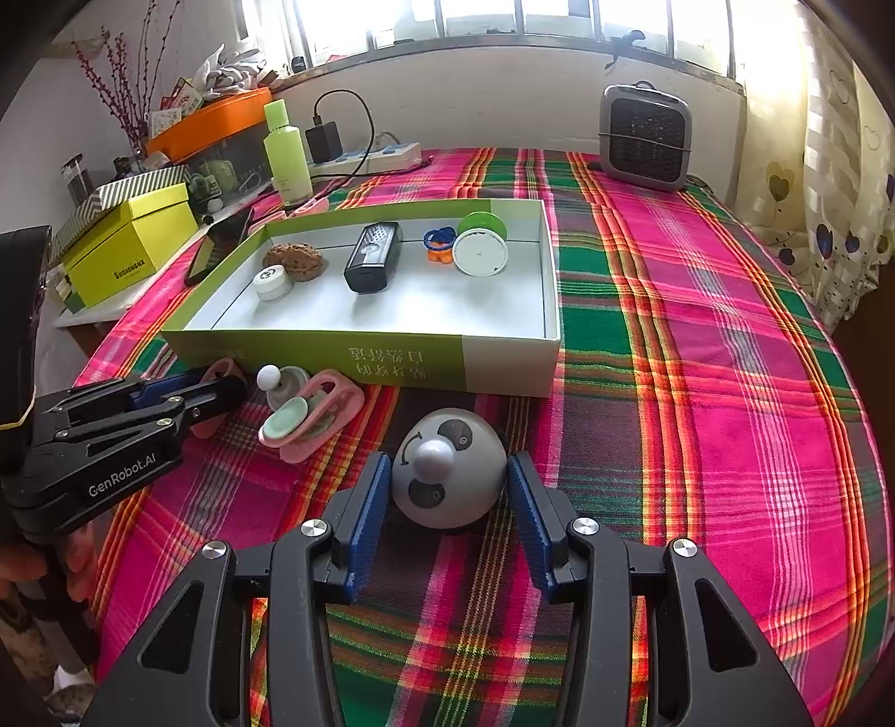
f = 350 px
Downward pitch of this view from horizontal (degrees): 47
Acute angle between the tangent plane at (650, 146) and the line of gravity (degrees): 4
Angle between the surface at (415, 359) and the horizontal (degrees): 88
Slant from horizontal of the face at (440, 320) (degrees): 2
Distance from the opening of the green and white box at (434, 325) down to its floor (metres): 0.036
